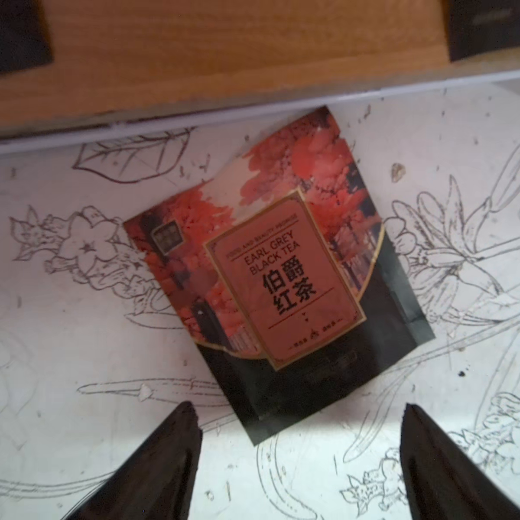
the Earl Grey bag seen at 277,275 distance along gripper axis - 0.026 m
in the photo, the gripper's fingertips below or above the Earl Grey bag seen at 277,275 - below
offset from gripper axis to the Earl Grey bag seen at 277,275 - left 0.009 m, up 0.036 m
